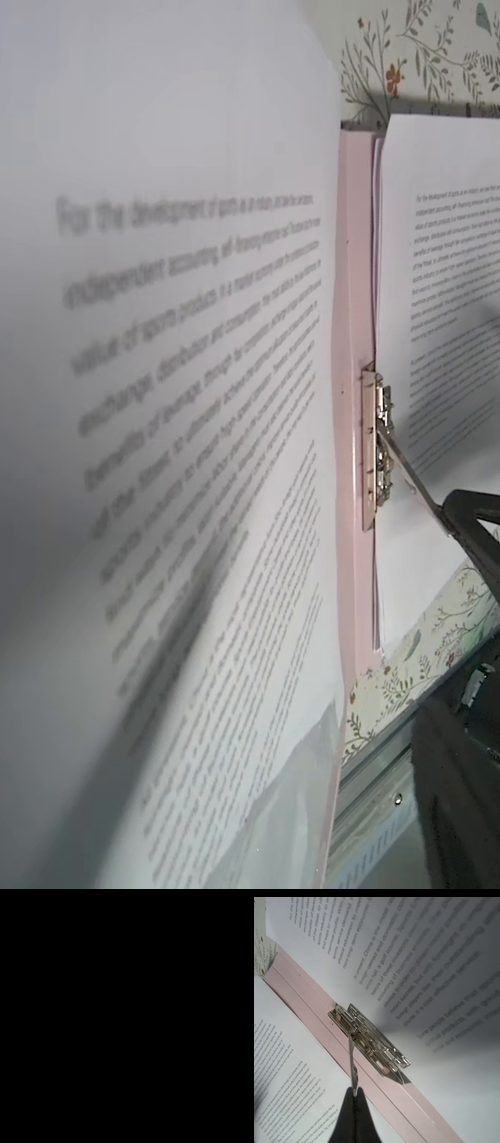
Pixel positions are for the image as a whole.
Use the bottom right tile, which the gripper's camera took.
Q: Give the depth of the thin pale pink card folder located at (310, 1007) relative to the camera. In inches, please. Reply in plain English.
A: The z-distance from the camera to the thin pale pink card folder located at (310, 1007) is 5.6 inches.
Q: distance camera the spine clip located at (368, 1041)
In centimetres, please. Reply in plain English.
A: The distance between the lens and the spine clip located at (368, 1041) is 12.4 centimetres.
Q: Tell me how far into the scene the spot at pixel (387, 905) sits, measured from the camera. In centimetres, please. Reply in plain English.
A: The camera sees the spot at pixel (387, 905) at a depth of 8.5 centimetres.
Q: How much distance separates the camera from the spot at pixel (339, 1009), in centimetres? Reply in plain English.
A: Along the camera's viewing axis, the spot at pixel (339, 1009) is 13.3 centimetres out.
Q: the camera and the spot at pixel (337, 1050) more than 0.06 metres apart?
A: Yep
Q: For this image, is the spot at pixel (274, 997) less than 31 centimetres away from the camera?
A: Yep
